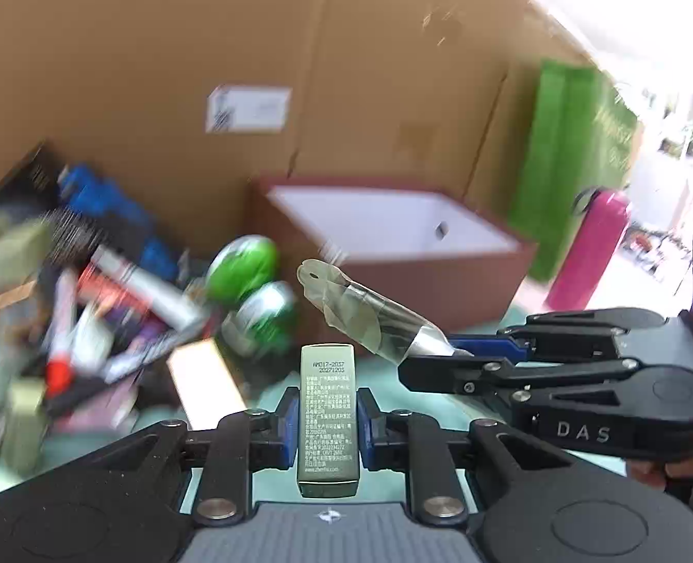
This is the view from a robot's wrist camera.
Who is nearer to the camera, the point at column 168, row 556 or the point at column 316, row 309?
point at column 168, row 556

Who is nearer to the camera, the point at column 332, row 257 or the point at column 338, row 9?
point at column 332, row 257

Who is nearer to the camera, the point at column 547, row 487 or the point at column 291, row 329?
point at column 547, row 487

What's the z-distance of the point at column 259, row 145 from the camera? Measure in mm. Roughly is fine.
348

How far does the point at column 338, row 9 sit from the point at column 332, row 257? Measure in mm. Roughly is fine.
254

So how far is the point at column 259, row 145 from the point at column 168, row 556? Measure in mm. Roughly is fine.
356

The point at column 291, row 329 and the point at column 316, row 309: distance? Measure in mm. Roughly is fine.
39

